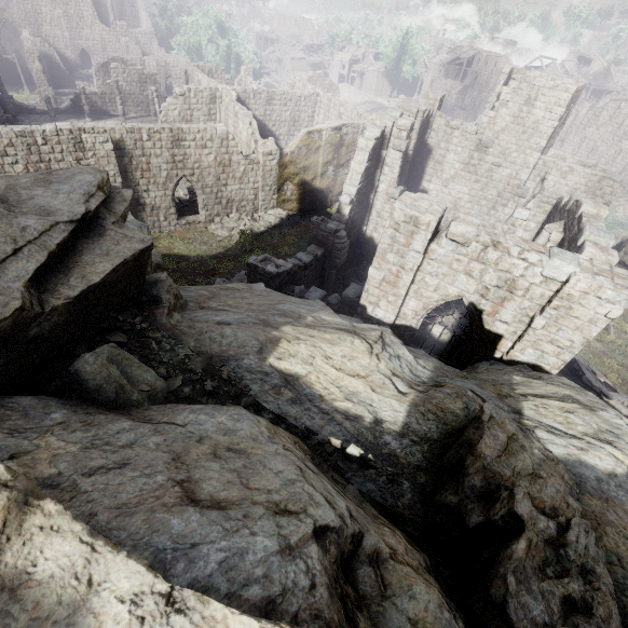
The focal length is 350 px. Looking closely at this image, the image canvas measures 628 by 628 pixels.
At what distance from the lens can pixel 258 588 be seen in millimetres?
2129

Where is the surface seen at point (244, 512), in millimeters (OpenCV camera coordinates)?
(-543, 1537, 2627)

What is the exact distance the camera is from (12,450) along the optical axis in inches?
110

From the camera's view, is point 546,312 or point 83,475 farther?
point 546,312

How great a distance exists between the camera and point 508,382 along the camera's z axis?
6.76 metres

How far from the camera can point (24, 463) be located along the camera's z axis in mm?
2705

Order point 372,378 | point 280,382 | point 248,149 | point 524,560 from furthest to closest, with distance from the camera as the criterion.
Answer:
point 248,149 → point 372,378 → point 280,382 → point 524,560

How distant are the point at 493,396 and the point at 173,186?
73.5ft

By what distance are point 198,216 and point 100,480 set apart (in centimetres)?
2426

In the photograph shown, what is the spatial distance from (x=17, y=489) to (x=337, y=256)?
53.9 feet

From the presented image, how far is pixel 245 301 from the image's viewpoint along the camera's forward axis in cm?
784

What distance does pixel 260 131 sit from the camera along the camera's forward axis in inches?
1271

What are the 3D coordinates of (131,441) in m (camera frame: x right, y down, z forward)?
(-1.72, 1.20, 3.18)

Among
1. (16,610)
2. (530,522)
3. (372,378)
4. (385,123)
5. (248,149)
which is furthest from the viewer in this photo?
(248,149)

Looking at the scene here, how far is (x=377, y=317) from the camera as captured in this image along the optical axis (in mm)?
11711

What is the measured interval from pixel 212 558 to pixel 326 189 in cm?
2795

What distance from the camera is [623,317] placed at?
2013 centimetres

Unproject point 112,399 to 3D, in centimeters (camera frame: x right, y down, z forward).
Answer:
(-221, 94, 372)

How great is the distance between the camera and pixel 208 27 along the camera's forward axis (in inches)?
2656

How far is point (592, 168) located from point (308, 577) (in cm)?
3711

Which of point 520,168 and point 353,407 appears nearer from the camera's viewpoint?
point 353,407

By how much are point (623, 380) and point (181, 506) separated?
67.8ft

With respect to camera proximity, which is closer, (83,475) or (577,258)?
(83,475)
